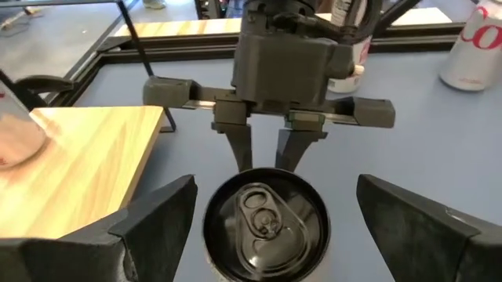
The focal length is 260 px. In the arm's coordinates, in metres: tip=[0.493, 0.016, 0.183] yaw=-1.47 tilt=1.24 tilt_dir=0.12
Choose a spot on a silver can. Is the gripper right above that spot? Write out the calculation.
Silver can: at (21, 133)
Spot straight below the gripper: (277, 195)
Gap right in the picture ≈ -0.269 m
Gap up in the picture ≈ 0.147 m
Picture right, in the arm's axes = (cos(yaw), sin(yaw)) = (cos(-1.47), sin(-1.47)) = (0.101, -0.995)
Picture up, in the arm's axes = (-sin(yaw), cos(yaw)) = (0.995, 0.101)
Move = gap right · picture right + gap up · picture up = -0.269 · (0.101, -0.995) + 0.147 · (0.995, 0.101) = (0.119, 0.283) m
Target = tip + move = (0.493, 0.016) + (0.119, 0.283) = (0.612, 0.299) m
Length of the move = √(0.119² + 0.283²) = 0.307 m
Lined up (within 0.02 m)? 0.307 ≥ 0.02, so no
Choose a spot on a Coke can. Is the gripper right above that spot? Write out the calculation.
Coke can: at (346, 85)
Spot straight below the gripper: (277, 195)
Gap right in the picture ≈ 0.127 m
Gap up in the picture ≈ 0.289 m
Picture right, in the arm's axes = (cos(yaw), sin(yaw)) = (cos(-1.47), sin(-1.47)) = (0.101, -0.995)
Picture up, in the arm's axes = (-sin(yaw), cos(yaw)) = (0.995, 0.101)
Move = gap right · picture right + gap up · picture up = 0.127 · (0.101, -0.995) + 0.289 · (0.995, 0.101) = (0.300, -0.097) m
Target = tip + move = (0.493, 0.016) + (0.300, -0.097) = (0.793, -0.081) m
Length of the move = √(0.300² + (-0.097)²) = 0.315 m
Lined up (within 0.02 m)? 0.315 ≥ 0.02, so no
